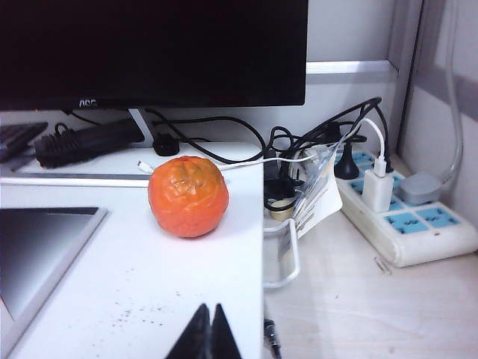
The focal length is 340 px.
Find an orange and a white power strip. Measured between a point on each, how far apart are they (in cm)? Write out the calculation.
Orange: pixel (187, 196), depth ≈ 28.9 cm
White power strip: pixel (396, 217), depth ≈ 38.0 cm
Offset across the image ≈ 22.0 cm
Depth offset = 38.0 − 28.9 = 9.1 cm
Total distance = √(offset across the image² + depth offset²) = √(22.0² + 9.1²) = 23.8 cm
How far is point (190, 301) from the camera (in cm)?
25.3
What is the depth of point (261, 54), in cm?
39.2
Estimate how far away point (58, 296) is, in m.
0.26
